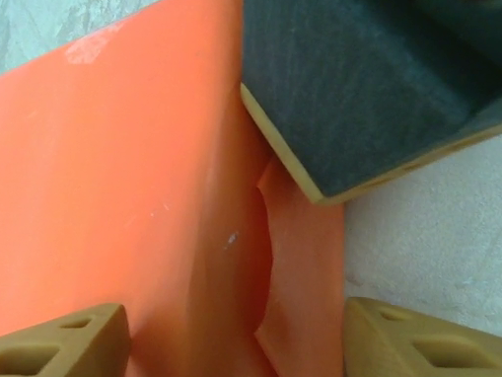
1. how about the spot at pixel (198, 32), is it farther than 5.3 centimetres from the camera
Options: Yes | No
Yes
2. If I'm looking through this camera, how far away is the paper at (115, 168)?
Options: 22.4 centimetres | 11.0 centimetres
11.0 centimetres
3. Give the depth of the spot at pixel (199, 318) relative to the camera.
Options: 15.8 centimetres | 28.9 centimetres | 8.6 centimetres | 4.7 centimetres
8.6 centimetres
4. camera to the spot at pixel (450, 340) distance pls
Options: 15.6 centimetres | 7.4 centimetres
7.4 centimetres
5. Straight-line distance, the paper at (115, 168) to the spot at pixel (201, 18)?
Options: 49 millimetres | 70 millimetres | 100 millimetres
49 millimetres
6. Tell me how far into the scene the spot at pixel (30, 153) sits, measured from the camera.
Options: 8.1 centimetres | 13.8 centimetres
13.8 centimetres
